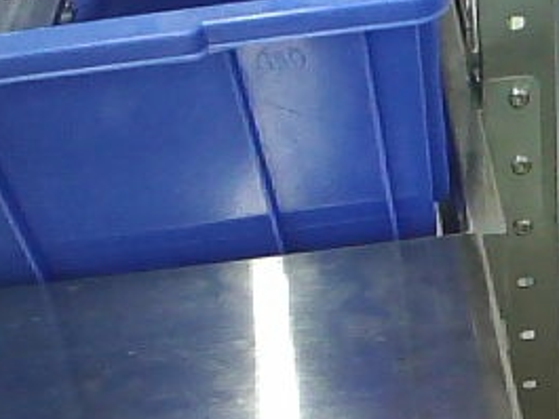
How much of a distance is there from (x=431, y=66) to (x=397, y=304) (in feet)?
0.402

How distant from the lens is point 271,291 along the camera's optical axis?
21.19 inches

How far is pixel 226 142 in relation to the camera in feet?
1.789

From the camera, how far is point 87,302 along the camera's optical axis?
564mm

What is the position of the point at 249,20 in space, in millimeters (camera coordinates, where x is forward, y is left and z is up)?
(490, 13, 86)

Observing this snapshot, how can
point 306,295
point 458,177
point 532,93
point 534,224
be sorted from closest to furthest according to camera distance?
point 306,295 → point 458,177 → point 532,93 → point 534,224

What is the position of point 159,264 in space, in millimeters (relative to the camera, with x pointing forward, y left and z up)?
(595, 66, -31)

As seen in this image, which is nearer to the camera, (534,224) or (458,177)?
(458,177)

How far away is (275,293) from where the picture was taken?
21.16 inches

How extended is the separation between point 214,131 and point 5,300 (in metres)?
0.147

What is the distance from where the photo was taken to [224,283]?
0.554m

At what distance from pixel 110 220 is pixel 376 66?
0.553ft

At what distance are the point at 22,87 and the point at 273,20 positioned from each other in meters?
0.128

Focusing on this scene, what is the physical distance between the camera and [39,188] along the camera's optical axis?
569 mm

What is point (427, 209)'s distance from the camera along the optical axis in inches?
22.39

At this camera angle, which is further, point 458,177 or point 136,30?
point 458,177

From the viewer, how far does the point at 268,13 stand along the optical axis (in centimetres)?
48.9
